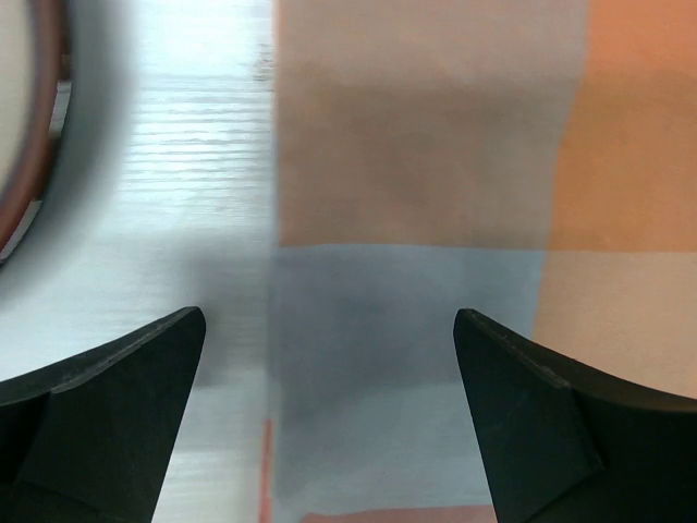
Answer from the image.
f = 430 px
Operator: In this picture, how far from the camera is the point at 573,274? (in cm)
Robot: 15.3
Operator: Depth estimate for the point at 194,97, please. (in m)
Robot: 0.129
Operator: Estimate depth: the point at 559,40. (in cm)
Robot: 13.3
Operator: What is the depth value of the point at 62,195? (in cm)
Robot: 13.3
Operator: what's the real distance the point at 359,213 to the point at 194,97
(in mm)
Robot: 62
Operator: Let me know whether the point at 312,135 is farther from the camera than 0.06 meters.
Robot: Yep.
